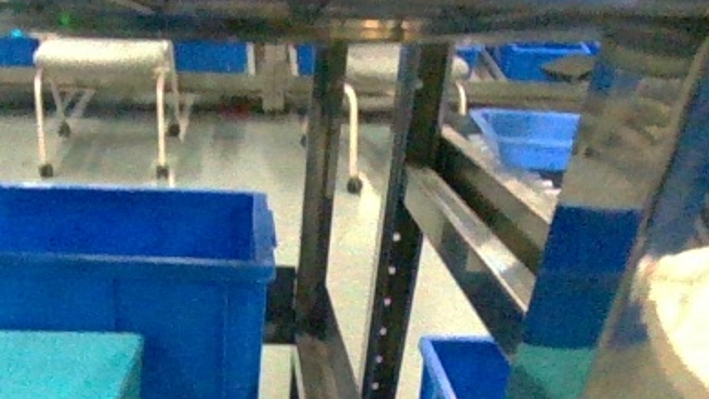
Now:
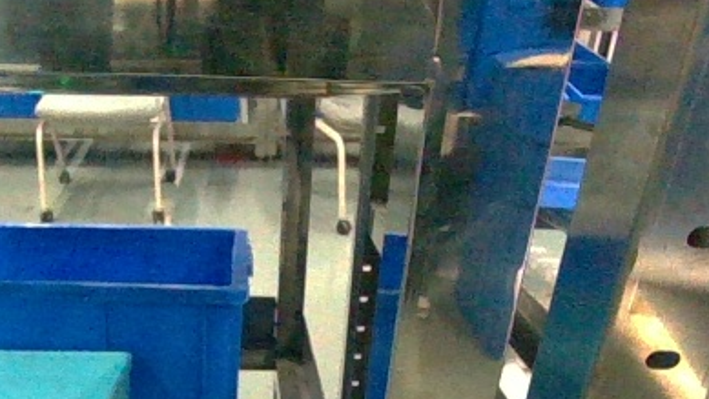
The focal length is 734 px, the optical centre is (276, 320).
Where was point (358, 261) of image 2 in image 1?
[388, 229]
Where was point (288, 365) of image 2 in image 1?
[310, 341]
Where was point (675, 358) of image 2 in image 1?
out of view
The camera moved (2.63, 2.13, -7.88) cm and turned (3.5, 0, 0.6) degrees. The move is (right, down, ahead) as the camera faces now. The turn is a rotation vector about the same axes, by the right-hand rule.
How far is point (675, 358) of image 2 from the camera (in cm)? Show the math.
Same point in image 1: out of view, so can't triangulate
Estimated depth ≈ 27.3 cm
